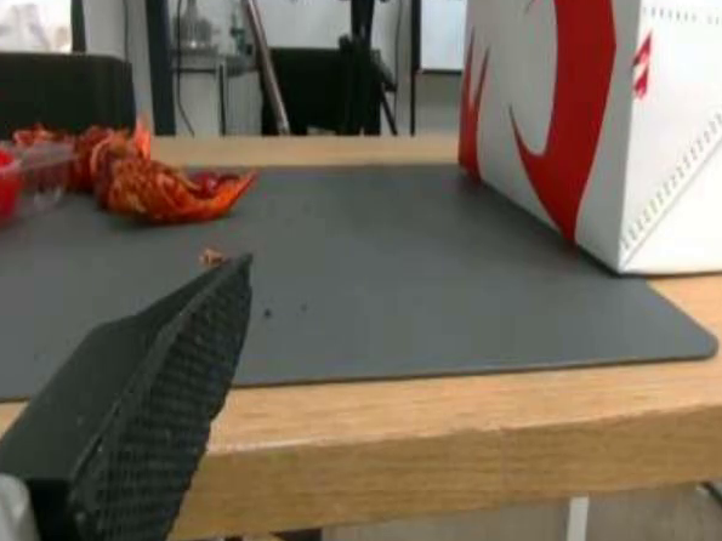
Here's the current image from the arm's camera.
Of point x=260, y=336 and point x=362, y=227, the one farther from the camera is point x=362, y=227.
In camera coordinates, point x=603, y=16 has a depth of 274 millimeters.
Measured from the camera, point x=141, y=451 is 85 millimeters away.
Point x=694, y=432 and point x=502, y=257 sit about 145 millimeters from each other.
